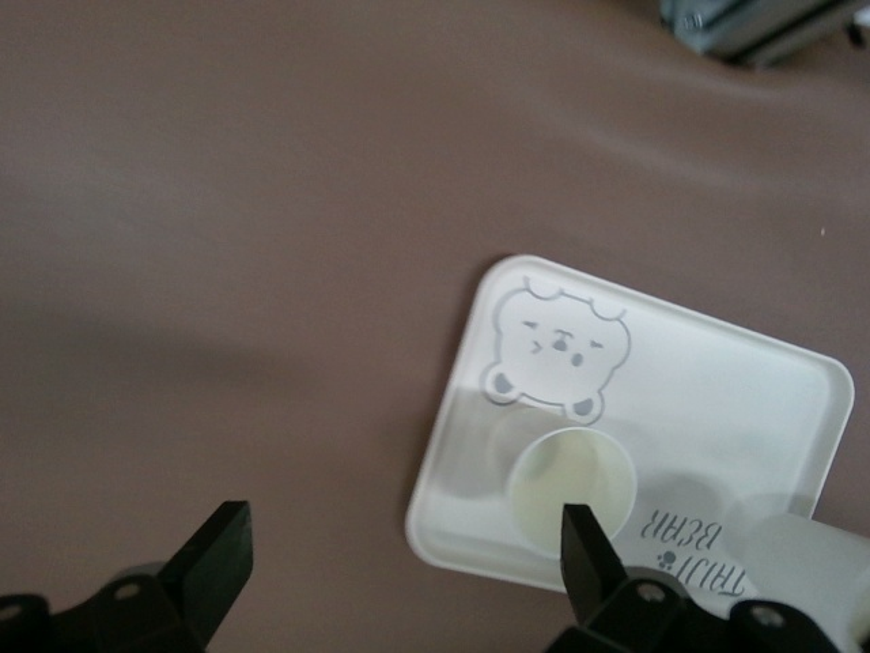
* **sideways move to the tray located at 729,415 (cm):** right by 22.8
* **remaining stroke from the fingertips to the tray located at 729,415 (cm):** 22.9
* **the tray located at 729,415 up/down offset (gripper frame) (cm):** down by 2.1
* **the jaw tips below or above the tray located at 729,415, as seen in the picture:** below
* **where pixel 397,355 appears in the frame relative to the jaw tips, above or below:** above
